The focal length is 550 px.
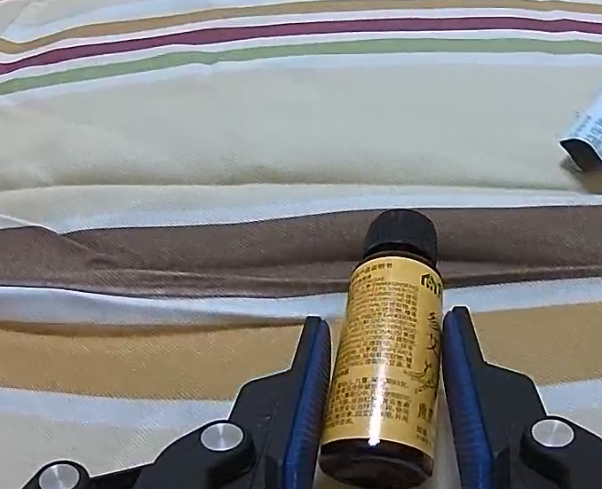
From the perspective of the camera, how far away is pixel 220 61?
0.739 feet

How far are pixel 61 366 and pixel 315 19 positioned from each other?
0.187 meters

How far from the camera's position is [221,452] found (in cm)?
7.8

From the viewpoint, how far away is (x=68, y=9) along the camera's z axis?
0.283 metres

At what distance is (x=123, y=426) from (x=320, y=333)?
6.1cm

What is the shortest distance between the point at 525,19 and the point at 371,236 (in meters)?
0.163

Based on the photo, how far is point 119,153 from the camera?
195 mm

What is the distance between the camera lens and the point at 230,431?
0.271ft

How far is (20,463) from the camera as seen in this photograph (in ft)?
0.414

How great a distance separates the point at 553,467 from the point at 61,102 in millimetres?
230

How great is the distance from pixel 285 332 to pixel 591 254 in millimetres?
93

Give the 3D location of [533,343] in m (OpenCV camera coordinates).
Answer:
(0.060, 0.027, 0.133)

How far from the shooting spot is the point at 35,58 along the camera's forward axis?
25.0cm

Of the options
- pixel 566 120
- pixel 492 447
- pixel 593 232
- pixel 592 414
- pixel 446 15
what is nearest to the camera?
pixel 492 447

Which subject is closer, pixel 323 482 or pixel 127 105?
pixel 323 482

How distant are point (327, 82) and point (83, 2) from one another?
0.593ft

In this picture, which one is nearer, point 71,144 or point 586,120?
point 586,120

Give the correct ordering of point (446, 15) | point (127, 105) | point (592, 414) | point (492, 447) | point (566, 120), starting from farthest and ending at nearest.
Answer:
point (446, 15)
point (127, 105)
point (566, 120)
point (592, 414)
point (492, 447)

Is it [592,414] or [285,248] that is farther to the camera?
[285,248]

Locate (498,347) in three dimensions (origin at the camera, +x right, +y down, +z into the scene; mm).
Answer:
(51, 28, 134)

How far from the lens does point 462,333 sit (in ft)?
0.349

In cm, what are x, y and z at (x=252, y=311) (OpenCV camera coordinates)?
(-1.3, 1.9, 14.9)

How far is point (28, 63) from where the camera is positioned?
0.815 ft
